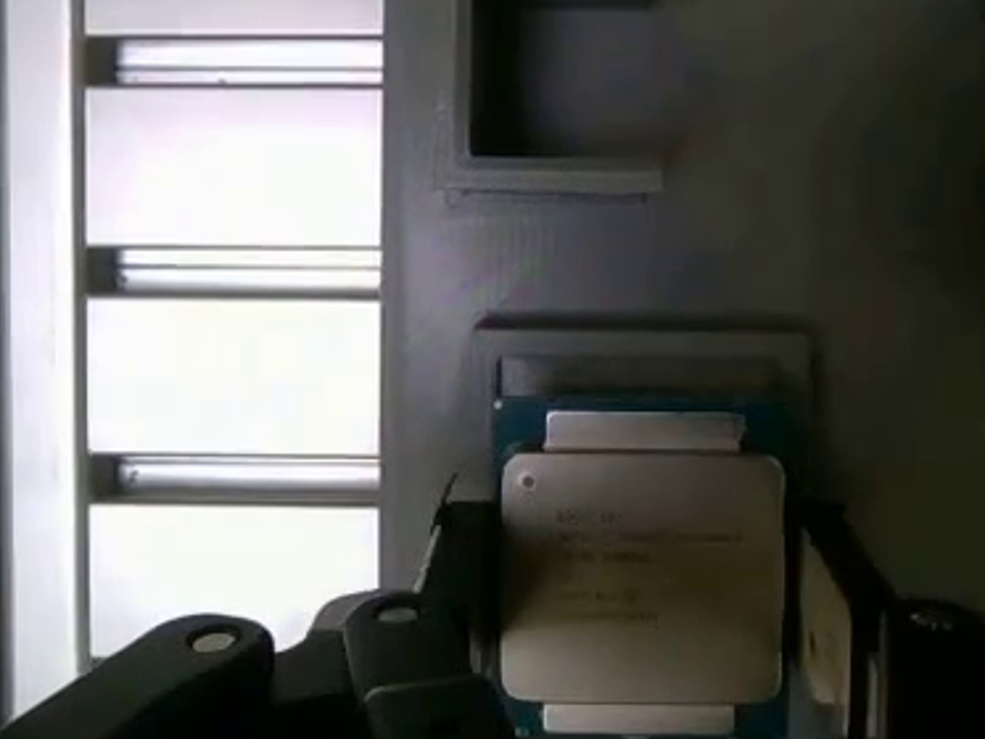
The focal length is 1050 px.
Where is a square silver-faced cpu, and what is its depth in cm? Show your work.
Pixel: (643, 589)
Edges: (503, 590), (783, 595)
Size in pixels = √((783 - 503)² + (595 - 590)²) = 280 px
Physical size ≈ 4.2 cm
Distance = focal length × physical size / size in pixels = 1050 × 4.2 / 280 = 15.8 cm
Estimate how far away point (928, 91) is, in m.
0.186
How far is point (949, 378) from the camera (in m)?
0.188
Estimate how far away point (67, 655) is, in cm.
20.0
